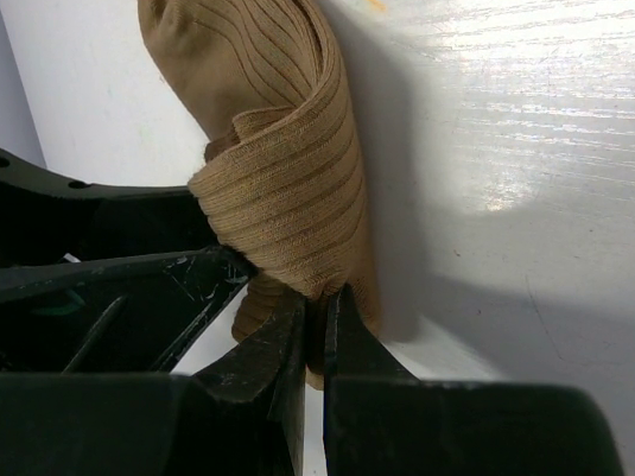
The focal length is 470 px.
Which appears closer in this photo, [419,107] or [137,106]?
[419,107]

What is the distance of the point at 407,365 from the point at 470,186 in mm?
70

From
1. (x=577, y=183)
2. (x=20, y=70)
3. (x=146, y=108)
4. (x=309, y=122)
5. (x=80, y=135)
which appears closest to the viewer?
(x=577, y=183)

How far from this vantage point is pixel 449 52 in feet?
0.367

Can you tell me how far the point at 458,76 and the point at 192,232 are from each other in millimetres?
115

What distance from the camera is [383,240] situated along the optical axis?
5.92 inches

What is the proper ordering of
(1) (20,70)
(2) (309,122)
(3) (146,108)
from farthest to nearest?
1. (1) (20,70)
2. (3) (146,108)
3. (2) (309,122)

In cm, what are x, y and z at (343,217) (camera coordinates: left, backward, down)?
(-0.7, -13.2, -0.6)

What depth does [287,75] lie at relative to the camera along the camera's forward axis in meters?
0.152

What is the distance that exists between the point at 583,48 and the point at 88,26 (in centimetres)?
34.1

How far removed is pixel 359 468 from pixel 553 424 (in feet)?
0.045

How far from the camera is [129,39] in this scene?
0.275m

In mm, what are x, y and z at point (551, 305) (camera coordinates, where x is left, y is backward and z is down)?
(-56, -109, 16)

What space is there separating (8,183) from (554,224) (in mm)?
189

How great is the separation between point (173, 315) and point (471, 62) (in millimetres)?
106

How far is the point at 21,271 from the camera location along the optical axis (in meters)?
0.138

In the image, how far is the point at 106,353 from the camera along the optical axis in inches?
5.71

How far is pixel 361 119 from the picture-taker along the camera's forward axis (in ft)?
0.468

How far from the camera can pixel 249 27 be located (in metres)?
0.158

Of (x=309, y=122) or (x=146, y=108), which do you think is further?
(x=146, y=108)

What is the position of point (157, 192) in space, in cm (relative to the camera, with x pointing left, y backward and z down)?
(6.1, -17.9, -1.7)

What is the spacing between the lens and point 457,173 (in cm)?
12.0

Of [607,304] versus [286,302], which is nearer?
[607,304]
